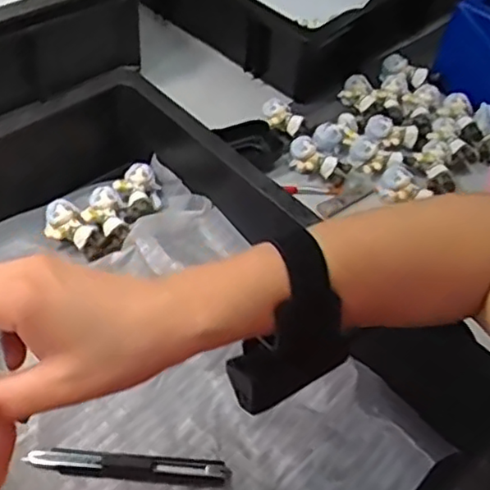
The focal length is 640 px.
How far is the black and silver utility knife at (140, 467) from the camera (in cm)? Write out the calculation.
Edge pixels: (22, 459), (232, 475)
Real span parallel to the image plane ≈ 14.7 cm
Span in pixels = √((232 - 22)² + (475 - 459)²) = 211 px
Distance from the camera = focal length · real span / span in pixels = 640 · 14.7 / 211 = 44.6 cm
